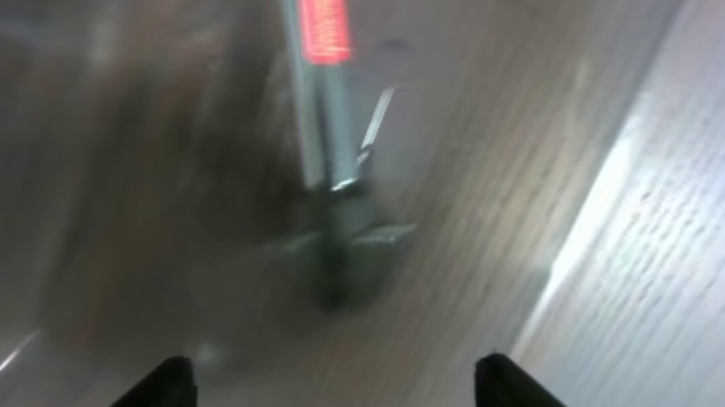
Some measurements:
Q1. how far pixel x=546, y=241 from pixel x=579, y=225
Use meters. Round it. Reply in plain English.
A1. Measured in 3D, the distance from pixel x=546, y=241 to pixel x=579, y=225 is 0.01 meters.

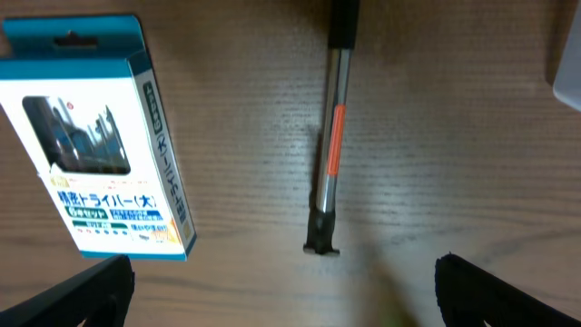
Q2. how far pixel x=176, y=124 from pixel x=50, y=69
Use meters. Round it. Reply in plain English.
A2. Measured in 3D, the distance from pixel x=176, y=124 to pixel x=50, y=69 is 0.06 meters.

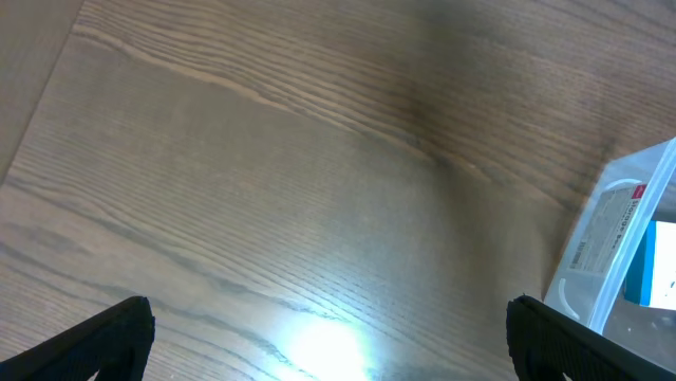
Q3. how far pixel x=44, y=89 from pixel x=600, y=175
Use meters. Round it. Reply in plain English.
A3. Measured in 3D, the distance from pixel x=44, y=89 to pixel x=600, y=175 is 0.62 meters.

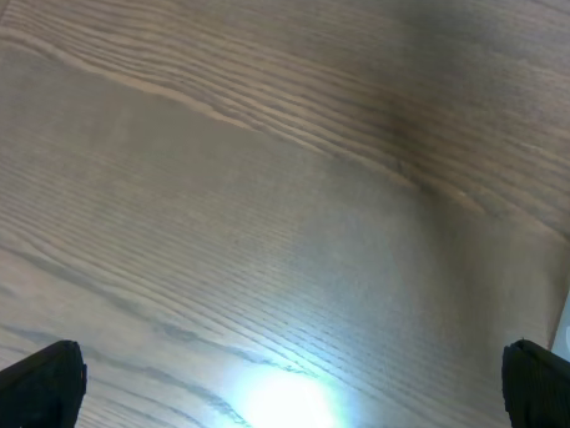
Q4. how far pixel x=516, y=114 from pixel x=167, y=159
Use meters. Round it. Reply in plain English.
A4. Measured in 3D, the distance from pixel x=516, y=114 to pixel x=167, y=159 is 0.32 meters.

